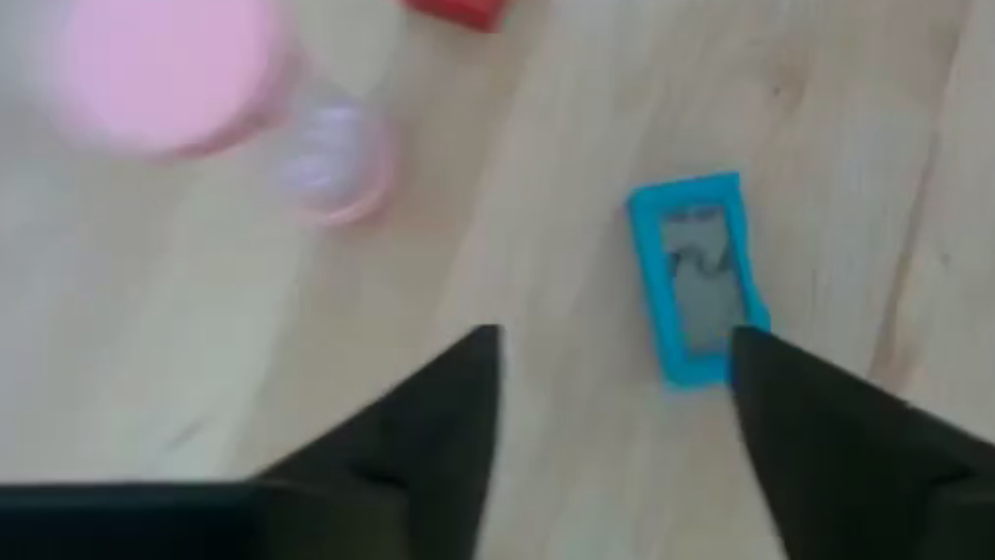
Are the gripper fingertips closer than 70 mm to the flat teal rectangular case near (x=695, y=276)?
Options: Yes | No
No
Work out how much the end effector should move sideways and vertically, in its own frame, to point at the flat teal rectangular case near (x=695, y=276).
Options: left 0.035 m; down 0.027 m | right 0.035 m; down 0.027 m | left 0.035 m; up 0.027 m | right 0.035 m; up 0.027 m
right 0.035 m; down 0.027 m
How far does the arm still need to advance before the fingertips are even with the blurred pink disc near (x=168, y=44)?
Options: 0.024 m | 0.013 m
0.024 m
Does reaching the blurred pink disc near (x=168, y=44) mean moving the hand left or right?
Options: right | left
left
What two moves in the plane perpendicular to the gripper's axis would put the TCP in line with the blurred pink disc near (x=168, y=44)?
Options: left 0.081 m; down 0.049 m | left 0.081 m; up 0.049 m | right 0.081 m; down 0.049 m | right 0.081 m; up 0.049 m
left 0.081 m; up 0.049 m
